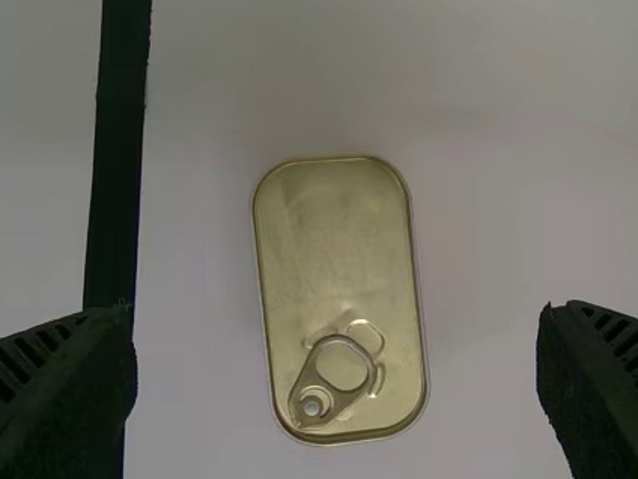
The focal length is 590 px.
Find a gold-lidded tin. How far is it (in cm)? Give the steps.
Location: (333, 216)
Opposite edges: (326, 156), (353, 440)
Span in pixels = √((353 − 326)² + (440 − 156)²) = 285 px
Real span ≈ 9.9 cm
Depth = focal length × real span ÷ span in pixels = 590 × 9.9 ÷ 285 = 20.5 cm
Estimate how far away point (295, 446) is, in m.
0.25
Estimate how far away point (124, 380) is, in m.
0.11
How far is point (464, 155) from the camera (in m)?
0.26
